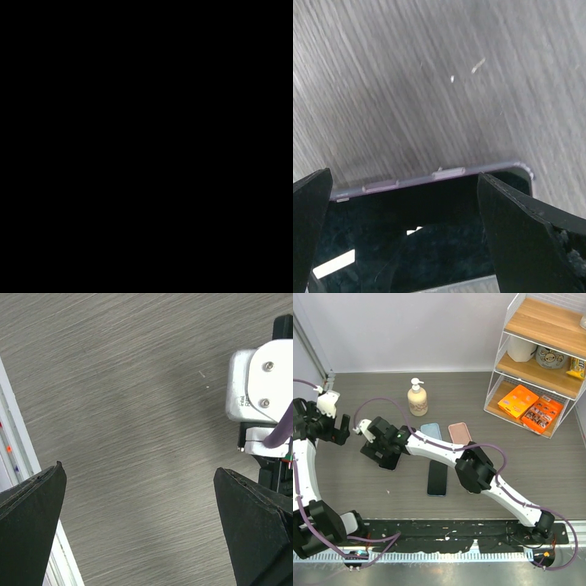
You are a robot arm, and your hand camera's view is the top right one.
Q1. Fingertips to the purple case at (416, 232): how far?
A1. It's 0.038 m.

